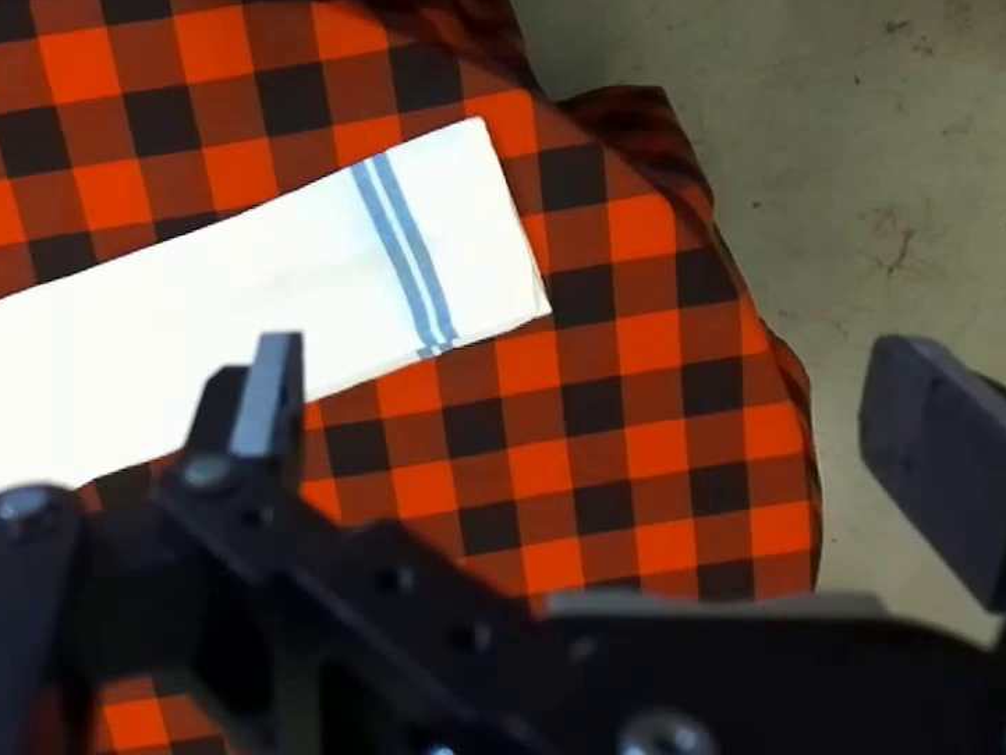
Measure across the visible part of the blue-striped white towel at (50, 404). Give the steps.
True size ≈ 14.1 cm
Opposite edges: (8, 297), (82, 485)
Size in pixels = sqrt((82 - 8)^2 + (485 - 297)^2) = 202 px
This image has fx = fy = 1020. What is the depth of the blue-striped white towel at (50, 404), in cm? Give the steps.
Depth = focal length * true size / size in pixels = 1020 * 14.1 / 202 = 71.2 cm
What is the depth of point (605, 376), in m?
0.685
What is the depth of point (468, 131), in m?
0.628
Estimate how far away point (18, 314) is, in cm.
66.2
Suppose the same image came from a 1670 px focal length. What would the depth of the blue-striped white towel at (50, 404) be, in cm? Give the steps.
Depth = focal length * true size / size in pixels = 1670 * 14.1 / 202 = 116.6 cm
